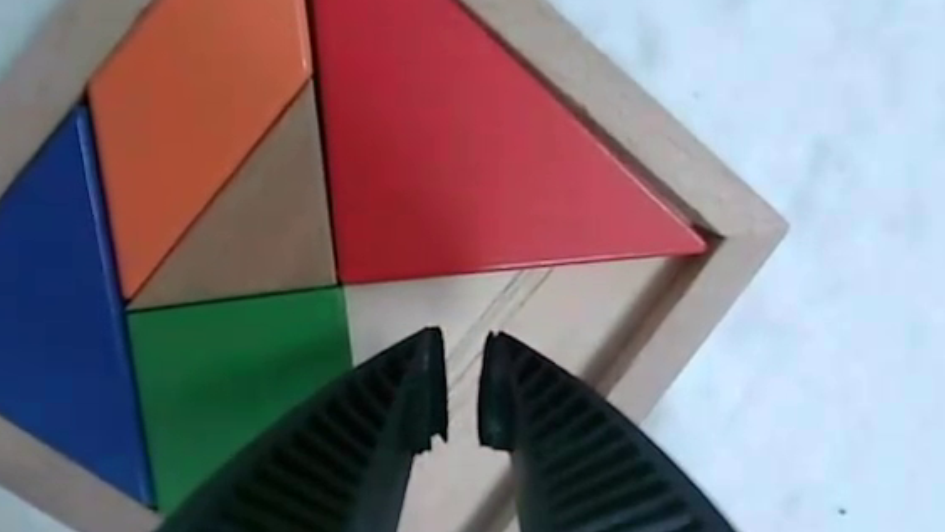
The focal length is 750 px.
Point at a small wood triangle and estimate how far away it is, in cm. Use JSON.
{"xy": [261, 239], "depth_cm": 12.7}
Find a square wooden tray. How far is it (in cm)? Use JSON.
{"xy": [626, 323], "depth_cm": 14.9}
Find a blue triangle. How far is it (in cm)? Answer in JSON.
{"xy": [32, 339], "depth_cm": 12.3}
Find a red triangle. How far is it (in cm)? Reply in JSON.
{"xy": [465, 172], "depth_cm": 13.3}
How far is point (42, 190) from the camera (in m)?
0.121
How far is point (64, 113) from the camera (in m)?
0.121
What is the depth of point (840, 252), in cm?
15.8
